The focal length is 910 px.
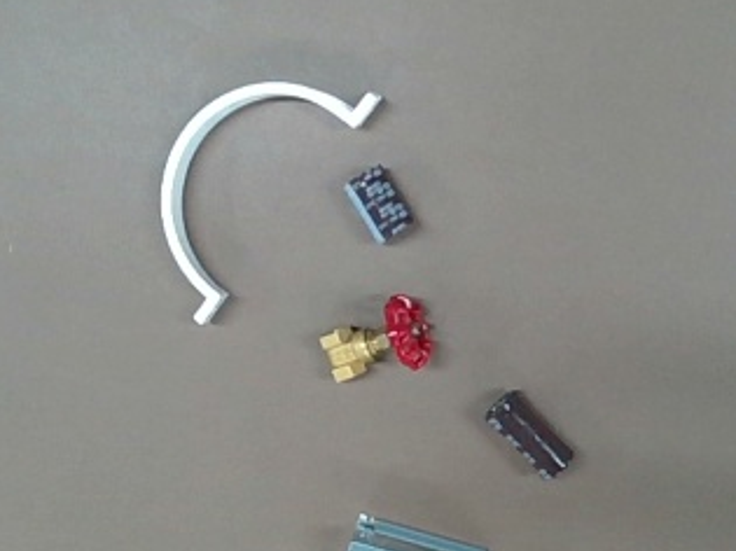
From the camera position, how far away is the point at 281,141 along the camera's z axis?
2.111 feet

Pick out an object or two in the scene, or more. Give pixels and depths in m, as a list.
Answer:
- capacitor (389, 204): 0.616 m

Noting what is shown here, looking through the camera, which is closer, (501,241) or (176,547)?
(501,241)

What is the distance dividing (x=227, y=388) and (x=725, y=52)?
417 millimetres

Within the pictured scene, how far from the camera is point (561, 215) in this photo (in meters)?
0.624

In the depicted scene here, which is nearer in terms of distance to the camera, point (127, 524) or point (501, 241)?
point (501, 241)

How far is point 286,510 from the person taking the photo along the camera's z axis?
66.4 cm

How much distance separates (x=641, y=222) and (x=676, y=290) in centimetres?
5.3

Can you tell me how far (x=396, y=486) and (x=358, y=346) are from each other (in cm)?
11.2

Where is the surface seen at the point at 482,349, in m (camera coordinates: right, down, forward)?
(0.081, 0.052, 0.638)

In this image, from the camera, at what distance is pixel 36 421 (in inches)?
26.82

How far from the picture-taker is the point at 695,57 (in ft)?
1.989

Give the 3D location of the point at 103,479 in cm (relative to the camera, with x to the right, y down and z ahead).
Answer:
(-19.7, 15.4, 67.8)

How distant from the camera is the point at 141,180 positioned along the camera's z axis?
2.158ft

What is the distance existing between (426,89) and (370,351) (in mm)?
184

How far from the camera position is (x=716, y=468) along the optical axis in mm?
624

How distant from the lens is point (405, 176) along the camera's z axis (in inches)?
25.00
